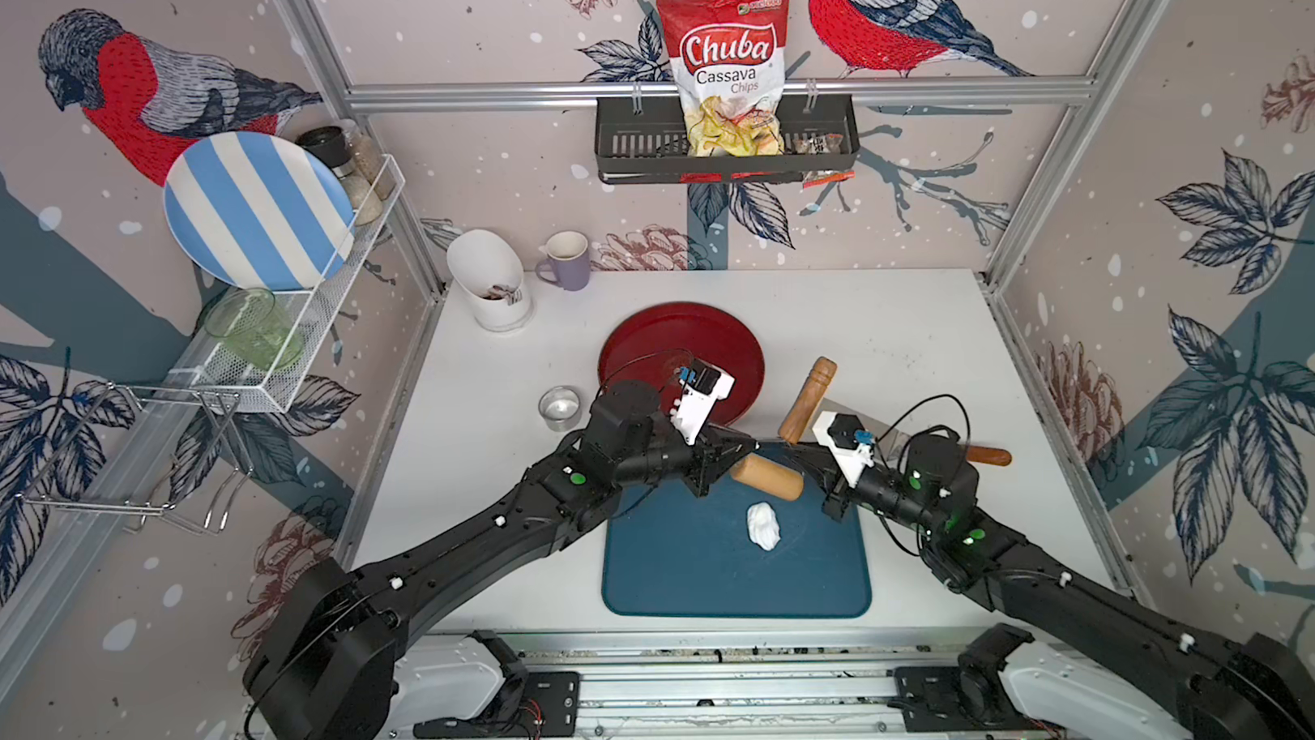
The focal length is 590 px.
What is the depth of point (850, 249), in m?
1.245
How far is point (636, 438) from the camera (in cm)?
61.2
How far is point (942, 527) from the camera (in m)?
0.623
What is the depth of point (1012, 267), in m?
1.226
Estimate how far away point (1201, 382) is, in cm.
78.4
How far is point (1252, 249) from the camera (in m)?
0.709
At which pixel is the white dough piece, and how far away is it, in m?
(763, 527), 0.873 m
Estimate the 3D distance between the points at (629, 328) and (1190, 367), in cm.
87.0
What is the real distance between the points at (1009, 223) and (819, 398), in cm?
70.8
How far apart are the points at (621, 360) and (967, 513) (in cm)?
64.9
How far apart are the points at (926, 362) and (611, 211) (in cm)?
67.0
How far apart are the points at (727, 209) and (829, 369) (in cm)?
53.2
